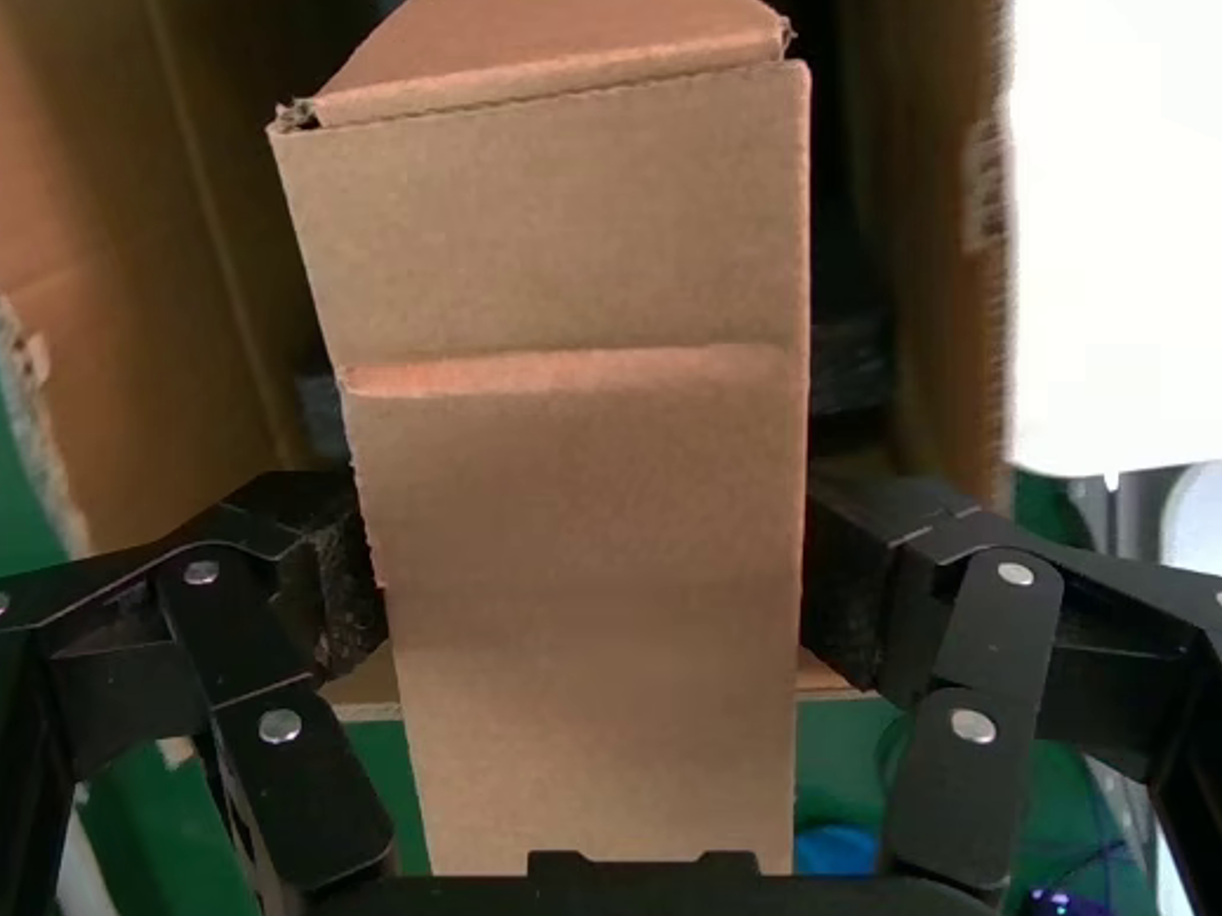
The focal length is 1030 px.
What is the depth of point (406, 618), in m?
0.137
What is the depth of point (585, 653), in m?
0.136
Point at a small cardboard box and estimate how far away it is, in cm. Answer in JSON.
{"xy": [608, 611], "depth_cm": 13.3}
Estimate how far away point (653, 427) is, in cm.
12.0
